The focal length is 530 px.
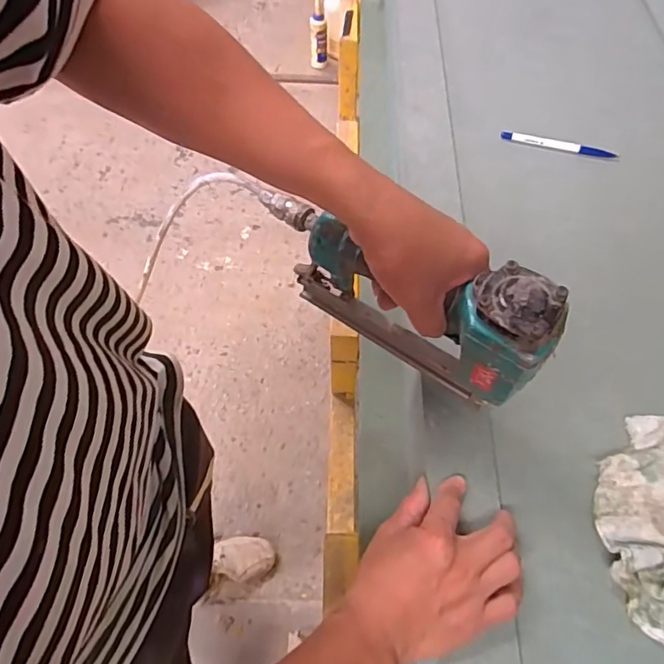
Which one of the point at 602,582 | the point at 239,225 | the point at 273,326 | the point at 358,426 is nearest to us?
the point at 602,582

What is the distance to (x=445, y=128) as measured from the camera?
2.197ft

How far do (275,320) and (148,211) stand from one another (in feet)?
1.779

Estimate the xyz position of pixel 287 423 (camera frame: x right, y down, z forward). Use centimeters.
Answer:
(-10.4, 21.8, 129.7)

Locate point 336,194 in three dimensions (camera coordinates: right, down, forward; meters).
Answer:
(0.003, -0.087, 0.332)

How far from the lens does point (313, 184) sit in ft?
1.083

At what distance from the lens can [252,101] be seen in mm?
305

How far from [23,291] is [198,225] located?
1.415 metres

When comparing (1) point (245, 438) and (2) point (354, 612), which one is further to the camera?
(1) point (245, 438)

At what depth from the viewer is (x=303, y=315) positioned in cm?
144.1

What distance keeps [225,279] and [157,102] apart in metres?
1.204

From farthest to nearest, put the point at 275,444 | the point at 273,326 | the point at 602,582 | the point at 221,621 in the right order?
the point at 273,326 > the point at 275,444 > the point at 221,621 > the point at 602,582

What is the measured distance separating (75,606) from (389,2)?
3.800 ft

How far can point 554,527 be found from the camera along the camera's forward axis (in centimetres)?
44.8

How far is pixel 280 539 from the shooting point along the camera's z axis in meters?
1.171

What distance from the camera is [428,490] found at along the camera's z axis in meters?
0.451

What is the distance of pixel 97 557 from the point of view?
30.1cm

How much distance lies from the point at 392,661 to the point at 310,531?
836mm

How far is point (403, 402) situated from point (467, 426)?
0.189 m

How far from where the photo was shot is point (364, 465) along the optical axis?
651 mm

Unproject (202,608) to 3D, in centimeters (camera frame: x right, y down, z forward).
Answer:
(-25.8, 55.2, 111.3)

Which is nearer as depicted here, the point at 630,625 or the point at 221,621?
the point at 630,625

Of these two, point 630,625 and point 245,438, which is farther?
point 245,438
